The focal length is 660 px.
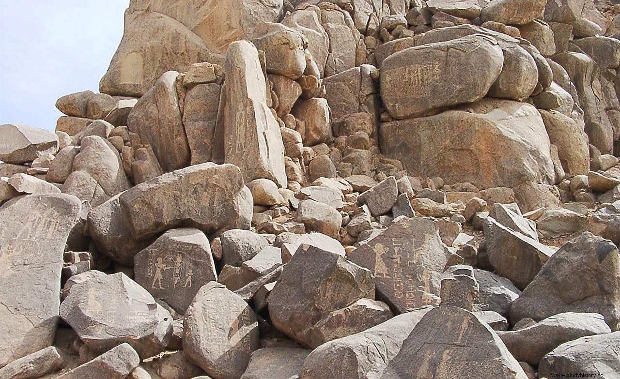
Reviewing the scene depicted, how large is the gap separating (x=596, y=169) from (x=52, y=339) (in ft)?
28.5

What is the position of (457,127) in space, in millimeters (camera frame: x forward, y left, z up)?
(9359, -2091, 886)

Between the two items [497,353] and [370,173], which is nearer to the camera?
[497,353]

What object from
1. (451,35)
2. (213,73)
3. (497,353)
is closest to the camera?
(497,353)

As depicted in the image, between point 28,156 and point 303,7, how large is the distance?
18.7ft

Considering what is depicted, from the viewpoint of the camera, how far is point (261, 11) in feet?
36.3

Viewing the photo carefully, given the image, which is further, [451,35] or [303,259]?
[451,35]

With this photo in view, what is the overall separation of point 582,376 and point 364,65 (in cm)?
754

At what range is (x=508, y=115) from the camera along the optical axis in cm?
945

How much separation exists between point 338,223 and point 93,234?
245cm

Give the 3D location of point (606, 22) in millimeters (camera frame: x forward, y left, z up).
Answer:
(14648, -6571, 3707)

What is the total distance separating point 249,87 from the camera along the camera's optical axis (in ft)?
26.6

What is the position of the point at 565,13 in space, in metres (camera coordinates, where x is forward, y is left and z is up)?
(12.73, -4.93, 3.40)

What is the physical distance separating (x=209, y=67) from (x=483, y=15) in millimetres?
5709

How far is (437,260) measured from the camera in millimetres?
5426

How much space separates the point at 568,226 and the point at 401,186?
1926 mm

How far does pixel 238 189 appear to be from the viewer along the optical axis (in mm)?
6531

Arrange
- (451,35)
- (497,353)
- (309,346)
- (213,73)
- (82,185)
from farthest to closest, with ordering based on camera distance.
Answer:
(451,35)
(213,73)
(82,185)
(309,346)
(497,353)

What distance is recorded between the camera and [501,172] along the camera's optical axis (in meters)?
9.10

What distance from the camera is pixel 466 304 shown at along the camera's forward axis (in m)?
4.34

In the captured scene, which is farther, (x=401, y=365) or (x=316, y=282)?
(x=316, y=282)

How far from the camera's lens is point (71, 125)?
1002cm

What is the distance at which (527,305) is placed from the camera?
5.04 metres
